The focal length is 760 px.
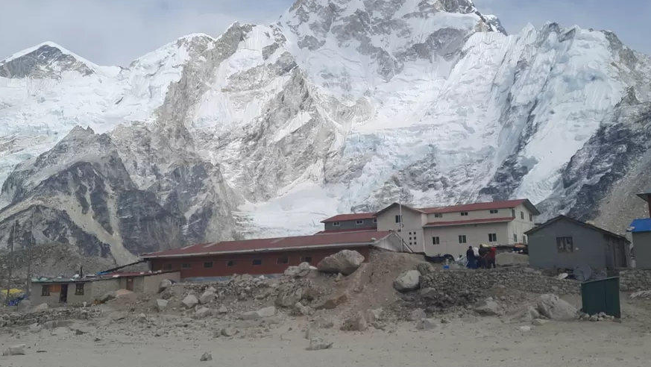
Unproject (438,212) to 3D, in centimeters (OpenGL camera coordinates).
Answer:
(852, -215, -5738)

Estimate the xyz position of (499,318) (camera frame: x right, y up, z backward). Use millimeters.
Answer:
(5752, -4430, -25318)

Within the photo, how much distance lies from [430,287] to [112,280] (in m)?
17.1

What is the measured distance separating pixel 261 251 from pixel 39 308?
12.6 meters

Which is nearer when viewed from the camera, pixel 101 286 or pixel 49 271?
pixel 101 286

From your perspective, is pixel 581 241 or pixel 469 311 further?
pixel 581 241

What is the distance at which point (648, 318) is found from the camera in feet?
77.3

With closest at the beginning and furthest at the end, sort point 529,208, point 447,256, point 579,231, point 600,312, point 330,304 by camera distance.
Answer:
point 600,312
point 330,304
point 579,231
point 447,256
point 529,208

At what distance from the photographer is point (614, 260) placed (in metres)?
34.6

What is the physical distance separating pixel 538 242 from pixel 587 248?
2175 mm

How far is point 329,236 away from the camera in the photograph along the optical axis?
45.9 m

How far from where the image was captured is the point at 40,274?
53.7 m

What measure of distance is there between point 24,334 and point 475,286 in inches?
666

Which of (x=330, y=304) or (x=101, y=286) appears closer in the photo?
(x=330, y=304)

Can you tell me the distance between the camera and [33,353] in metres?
23.5

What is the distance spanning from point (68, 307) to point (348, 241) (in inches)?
599

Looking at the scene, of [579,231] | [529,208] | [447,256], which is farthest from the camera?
[529,208]

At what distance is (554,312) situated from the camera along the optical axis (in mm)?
24227

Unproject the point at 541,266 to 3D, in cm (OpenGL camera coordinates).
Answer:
(971, -373, -3440)

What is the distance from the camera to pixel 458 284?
28729 mm

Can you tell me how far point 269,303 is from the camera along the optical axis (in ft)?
102

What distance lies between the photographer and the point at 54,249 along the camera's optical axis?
195ft

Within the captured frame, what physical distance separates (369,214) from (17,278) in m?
27.1
